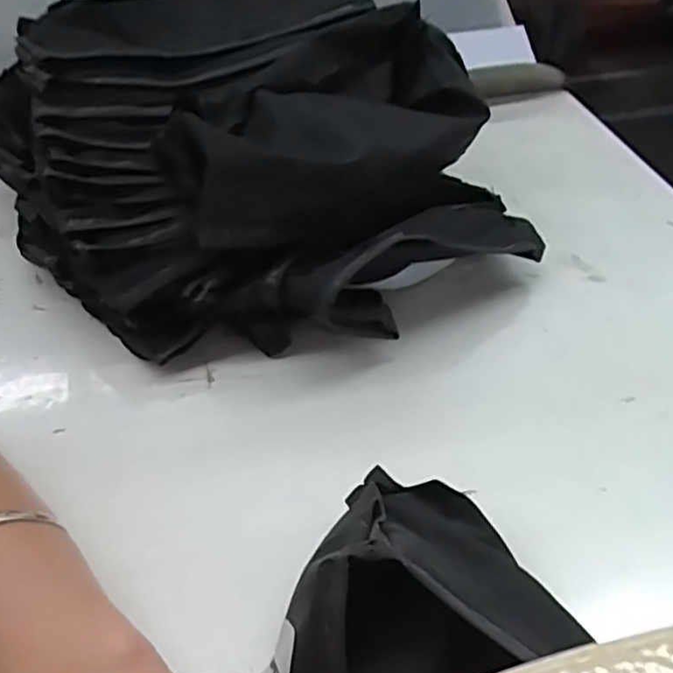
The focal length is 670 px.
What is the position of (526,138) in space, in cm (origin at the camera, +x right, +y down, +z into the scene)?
(15.9, -16.5, 57.2)

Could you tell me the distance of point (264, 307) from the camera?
376mm

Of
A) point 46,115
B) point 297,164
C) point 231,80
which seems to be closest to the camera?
point 297,164

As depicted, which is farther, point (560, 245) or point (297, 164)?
point (560, 245)

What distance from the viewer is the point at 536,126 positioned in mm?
586

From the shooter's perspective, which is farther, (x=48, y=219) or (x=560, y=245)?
(x=560, y=245)

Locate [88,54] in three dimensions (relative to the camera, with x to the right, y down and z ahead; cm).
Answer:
(-16.6, -18.9, 45.7)

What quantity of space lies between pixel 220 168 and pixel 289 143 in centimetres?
4.1

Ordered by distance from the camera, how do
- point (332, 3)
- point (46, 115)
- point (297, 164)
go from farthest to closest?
1. point (332, 3)
2. point (46, 115)
3. point (297, 164)

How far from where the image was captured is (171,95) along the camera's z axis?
1.473 feet

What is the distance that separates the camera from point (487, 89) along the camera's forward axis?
0.634 metres

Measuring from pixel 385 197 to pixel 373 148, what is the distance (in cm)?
3.4

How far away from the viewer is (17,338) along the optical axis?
407 mm

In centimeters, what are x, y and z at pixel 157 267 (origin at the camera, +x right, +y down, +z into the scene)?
(-10.0, -3.8, 37.3)

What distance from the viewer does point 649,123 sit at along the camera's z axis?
1.678 meters

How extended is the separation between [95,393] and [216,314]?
83 mm

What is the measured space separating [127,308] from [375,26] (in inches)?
9.83

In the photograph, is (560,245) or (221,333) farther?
(560,245)

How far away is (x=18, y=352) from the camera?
0.399 metres

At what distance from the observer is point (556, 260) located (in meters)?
0.451

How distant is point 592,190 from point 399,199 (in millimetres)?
195

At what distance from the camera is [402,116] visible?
1.343 ft

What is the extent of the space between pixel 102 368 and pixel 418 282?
0.201 metres
